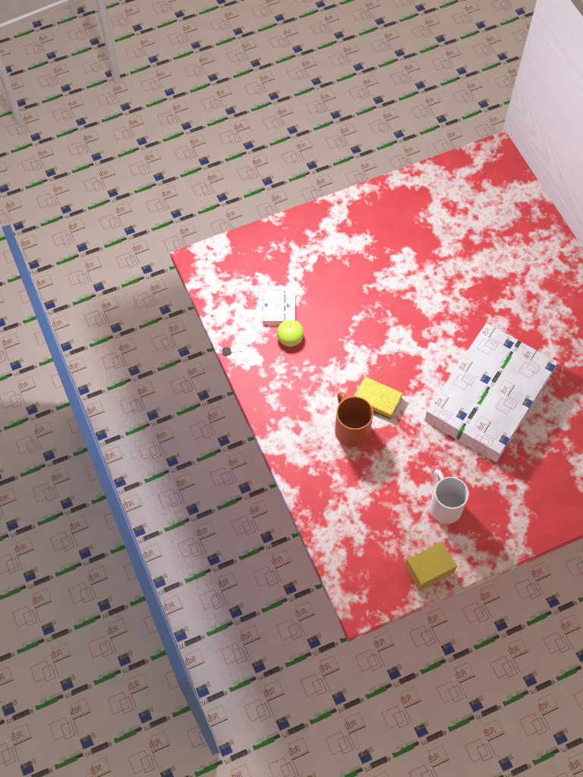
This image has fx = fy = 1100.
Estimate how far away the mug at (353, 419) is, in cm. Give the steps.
Actual span: about 12.0 cm
Endpoints: (352, 446), (355, 396)
Span in the image = sqrt((355 - 352)^2 + (446 - 396)^2) = 50 px
Distance = focal length * actual span / span in the image = 1100 * 12.0 / 50 = 264.0 cm
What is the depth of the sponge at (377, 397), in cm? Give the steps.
Actual span: about 10.1 cm
Endpoints: (359, 388), (396, 406)
Span in the image = sqrt((396 - 359)^2 + (406 - 388)^2) = 41 px
Distance = focal length * actual span / span in the image = 1100 * 10.1 / 41 = 271.0 cm
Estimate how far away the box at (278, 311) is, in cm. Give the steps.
Actual span: about 9.3 cm
Endpoints: (278, 290), (278, 325)
Span in the image = 325 - 290 = 35 px
Distance = focal length * actual span / span in the image = 1100 * 9.3 / 35 = 292.3 cm
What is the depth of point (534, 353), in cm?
266.5
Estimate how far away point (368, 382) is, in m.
2.66
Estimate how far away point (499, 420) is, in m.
2.59
